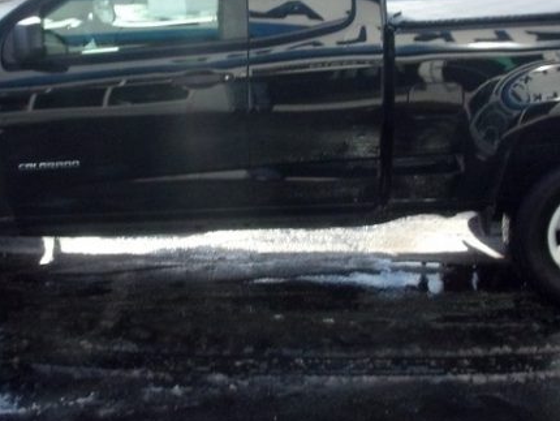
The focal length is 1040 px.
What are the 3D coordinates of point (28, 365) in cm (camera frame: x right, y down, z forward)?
(-118, 72, 490)

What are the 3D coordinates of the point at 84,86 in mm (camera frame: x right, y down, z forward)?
(-978, -617, 5133)

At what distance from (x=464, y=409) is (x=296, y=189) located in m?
1.50

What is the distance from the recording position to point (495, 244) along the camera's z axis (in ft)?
19.4

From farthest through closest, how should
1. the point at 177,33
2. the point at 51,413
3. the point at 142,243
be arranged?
the point at 142,243
the point at 177,33
the point at 51,413

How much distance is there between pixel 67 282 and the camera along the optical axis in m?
6.03

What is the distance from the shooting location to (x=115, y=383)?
4.71 m

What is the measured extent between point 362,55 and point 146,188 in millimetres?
1290

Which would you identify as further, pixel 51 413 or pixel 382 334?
pixel 382 334

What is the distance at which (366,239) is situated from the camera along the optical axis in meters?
6.93

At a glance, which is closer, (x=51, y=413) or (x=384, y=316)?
(x=51, y=413)

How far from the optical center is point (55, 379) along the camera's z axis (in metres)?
4.75

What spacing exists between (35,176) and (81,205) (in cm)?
27

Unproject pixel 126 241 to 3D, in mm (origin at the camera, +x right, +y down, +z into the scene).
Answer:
(-1006, 203, 6829)

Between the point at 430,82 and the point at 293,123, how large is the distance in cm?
72

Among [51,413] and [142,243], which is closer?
[51,413]

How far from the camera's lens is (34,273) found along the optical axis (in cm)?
618

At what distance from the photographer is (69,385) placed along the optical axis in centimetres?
469

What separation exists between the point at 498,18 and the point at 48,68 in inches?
90.0

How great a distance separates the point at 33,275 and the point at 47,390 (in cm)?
160

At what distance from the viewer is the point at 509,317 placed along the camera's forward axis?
5.48 m

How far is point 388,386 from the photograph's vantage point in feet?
15.3

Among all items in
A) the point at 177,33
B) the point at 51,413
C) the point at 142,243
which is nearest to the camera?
the point at 51,413
